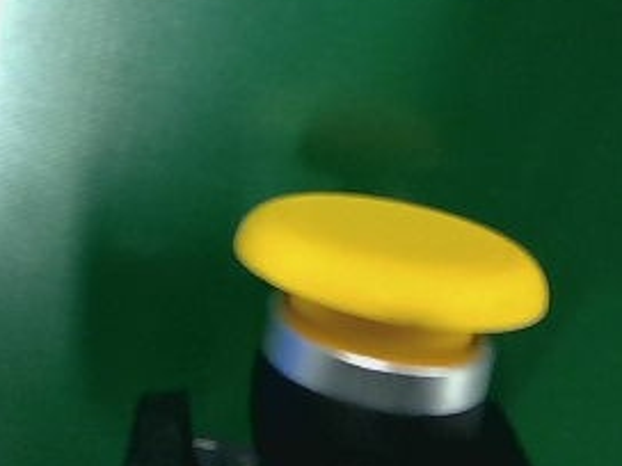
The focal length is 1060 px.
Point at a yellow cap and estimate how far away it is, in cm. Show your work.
Pixel: (392, 263)
Edges: (237, 242), (541, 314)
Apparent span = √((541 - 237)² + (314 - 242)²) = 312 px
Physical span ≈ 4.2 cm
Distance = focal length · physical span / apparent span = 1060 · 4.2 / 312 = 14.3 cm
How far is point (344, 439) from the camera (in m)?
0.131
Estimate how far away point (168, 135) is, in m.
0.167
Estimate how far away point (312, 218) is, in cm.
14.8
